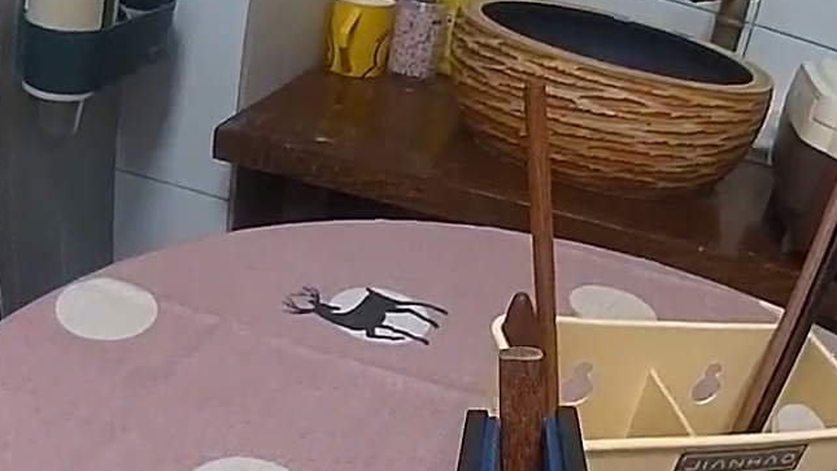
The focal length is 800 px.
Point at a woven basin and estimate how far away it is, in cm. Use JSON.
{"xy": [653, 112], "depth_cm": 78.8}
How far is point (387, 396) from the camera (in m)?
0.477
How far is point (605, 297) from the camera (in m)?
0.656
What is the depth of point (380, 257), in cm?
63.2
